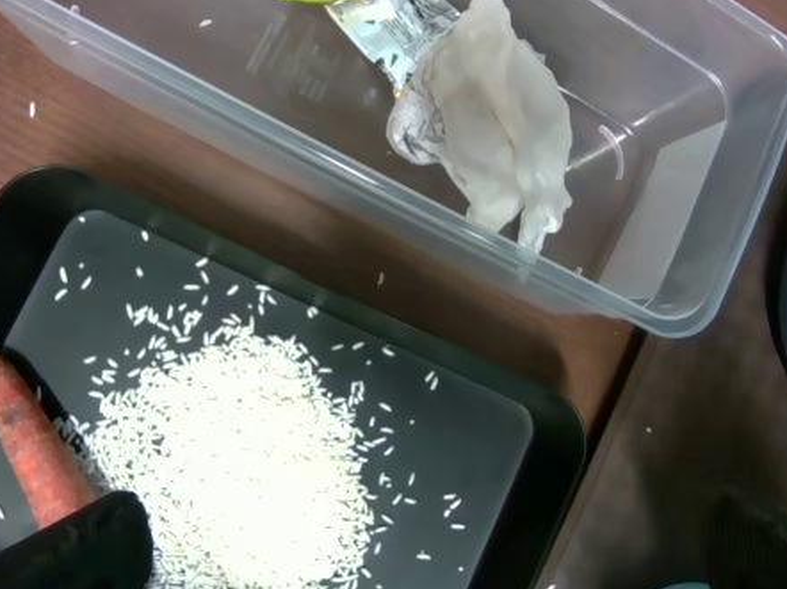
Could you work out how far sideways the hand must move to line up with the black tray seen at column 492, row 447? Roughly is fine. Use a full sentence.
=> Compared with the fingertips, the black tray seen at column 492, row 447 sits off to the side by 38 millimetres right.
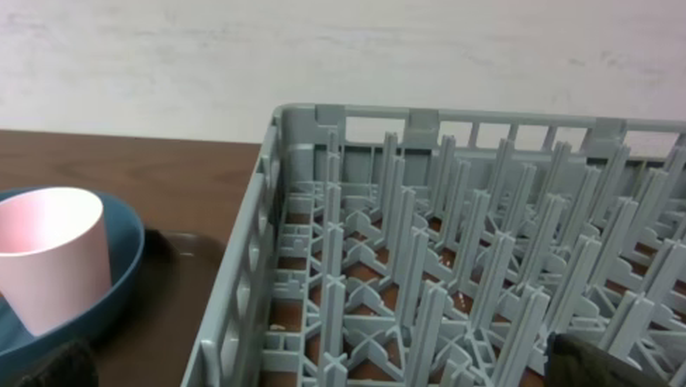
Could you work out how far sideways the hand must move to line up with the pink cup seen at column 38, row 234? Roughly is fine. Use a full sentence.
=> Compared with the fingertips, the pink cup seen at column 38, row 234 sits off to the side by 187 millimetres left.
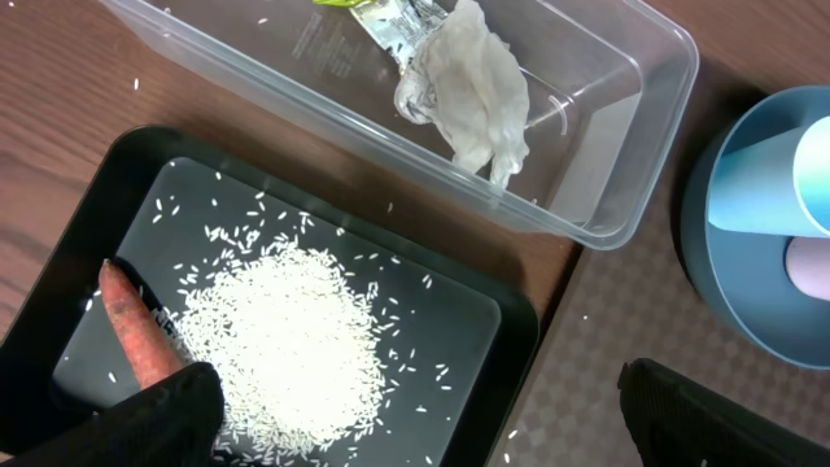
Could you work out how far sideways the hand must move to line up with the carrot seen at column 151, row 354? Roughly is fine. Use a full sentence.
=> Compared with the fingertips, the carrot seen at column 151, row 354 sits off to the side by 154 millimetres left.
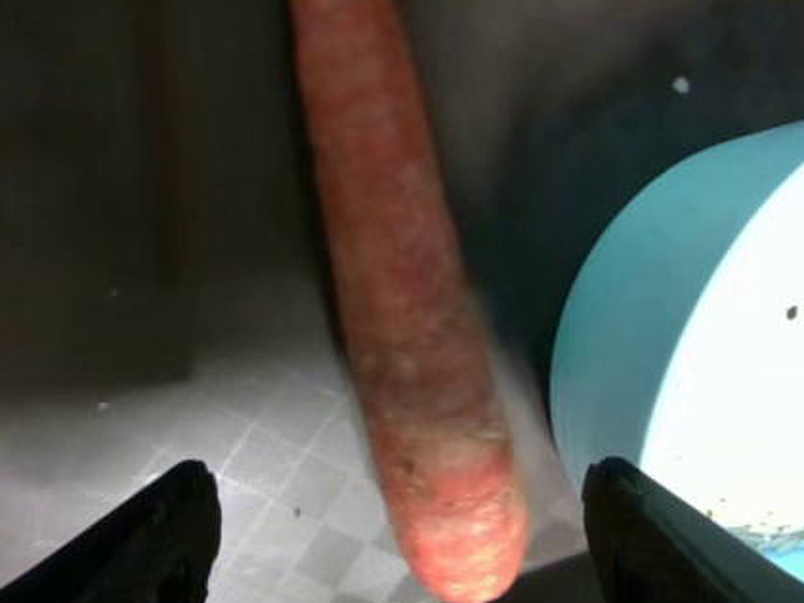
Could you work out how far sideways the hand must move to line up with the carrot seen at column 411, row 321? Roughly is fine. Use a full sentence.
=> Compared with the fingertips, the carrot seen at column 411, row 321 sits off to the side by 3 millimetres right.
